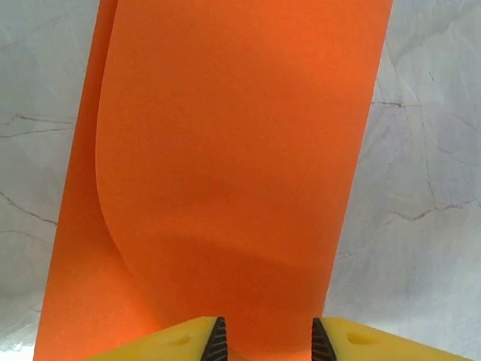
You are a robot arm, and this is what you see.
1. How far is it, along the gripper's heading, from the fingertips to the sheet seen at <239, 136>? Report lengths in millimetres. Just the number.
52
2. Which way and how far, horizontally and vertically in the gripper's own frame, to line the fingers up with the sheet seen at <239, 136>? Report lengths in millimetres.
8 to the left, 28 up
